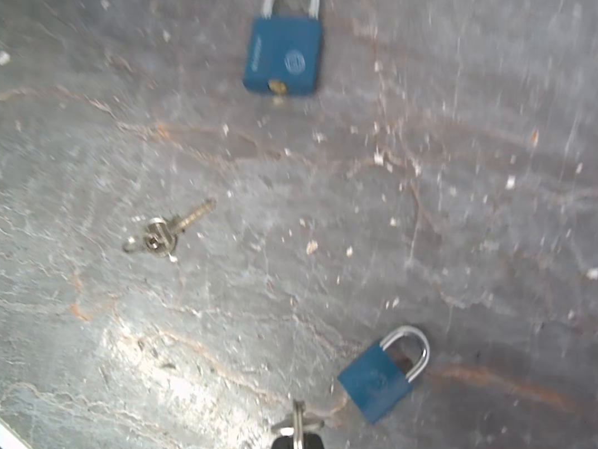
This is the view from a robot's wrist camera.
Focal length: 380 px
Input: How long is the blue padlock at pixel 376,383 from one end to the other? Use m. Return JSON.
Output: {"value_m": 0.043}
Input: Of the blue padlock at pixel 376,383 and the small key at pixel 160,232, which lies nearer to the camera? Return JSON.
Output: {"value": "blue padlock"}
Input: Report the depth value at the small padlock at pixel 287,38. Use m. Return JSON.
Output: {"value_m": 0.195}
